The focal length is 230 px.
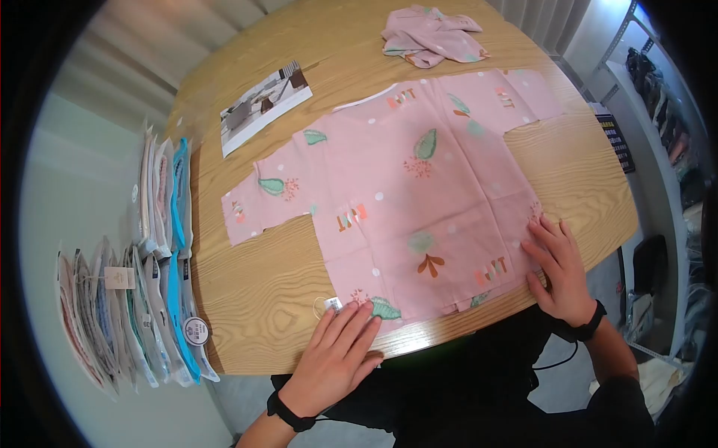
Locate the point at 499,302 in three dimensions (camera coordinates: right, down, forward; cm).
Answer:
(17.7, 9.7, 27.2)

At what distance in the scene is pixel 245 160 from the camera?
394mm

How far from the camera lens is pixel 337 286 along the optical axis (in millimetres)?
322

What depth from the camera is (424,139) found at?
0.32m

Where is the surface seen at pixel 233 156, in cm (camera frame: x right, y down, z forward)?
(-29.0, -16.1, 40.5)

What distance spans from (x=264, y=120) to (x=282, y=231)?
246 millimetres

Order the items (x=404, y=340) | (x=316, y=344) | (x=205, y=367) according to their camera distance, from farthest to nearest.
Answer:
(x=205, y=367), (x=404, y=340), (x=316, y=344)

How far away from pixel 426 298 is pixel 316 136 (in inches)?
12.15

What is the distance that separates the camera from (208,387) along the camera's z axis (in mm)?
1128

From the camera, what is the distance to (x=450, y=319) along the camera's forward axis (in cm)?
28.3

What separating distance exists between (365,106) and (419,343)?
382 mm

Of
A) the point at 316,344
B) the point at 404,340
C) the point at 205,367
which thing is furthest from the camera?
the point at 205,367

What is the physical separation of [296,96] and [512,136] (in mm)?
406

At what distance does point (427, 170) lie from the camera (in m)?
0.31

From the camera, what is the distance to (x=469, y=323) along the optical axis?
0.914 ft

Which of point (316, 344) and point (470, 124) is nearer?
point (316, 344)

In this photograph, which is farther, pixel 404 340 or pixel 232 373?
pixel 232 373

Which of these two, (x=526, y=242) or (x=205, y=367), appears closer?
(x=526, y=242)

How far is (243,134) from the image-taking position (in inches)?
15.96

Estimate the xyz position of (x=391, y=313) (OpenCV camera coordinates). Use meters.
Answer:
(0.027, 0.110, 0.298)

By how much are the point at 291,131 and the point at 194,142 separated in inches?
14.01

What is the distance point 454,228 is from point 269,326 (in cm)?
33.1

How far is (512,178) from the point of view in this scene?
28.6 centimetres
